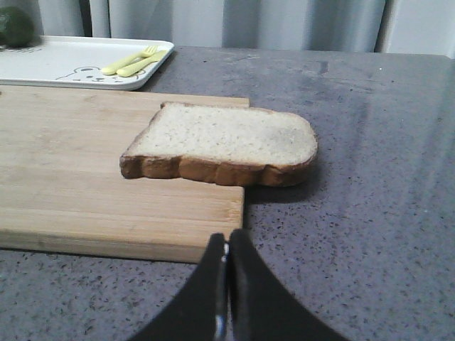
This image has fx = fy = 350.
sideways move to the cutting board @ (x=67, y=199) (centimetres)	10.6 to the left
estimated depth of the cutting board @ (x=67, y=199) (centimetres)	22.8
fingertip plane to the bread @ (x=228, y=145) (centimetres)	15.3
